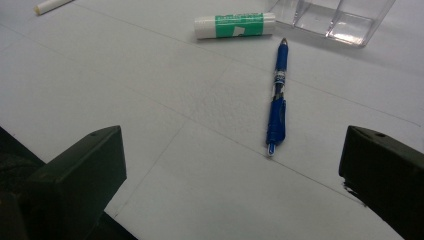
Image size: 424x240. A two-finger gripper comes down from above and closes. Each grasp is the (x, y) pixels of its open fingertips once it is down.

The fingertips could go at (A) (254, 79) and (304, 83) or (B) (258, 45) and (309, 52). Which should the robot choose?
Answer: A

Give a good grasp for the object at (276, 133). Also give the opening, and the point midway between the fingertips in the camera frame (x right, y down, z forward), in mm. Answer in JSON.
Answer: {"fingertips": [[255, 78], [302, 87]], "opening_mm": 49, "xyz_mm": [71, -39, 229]}

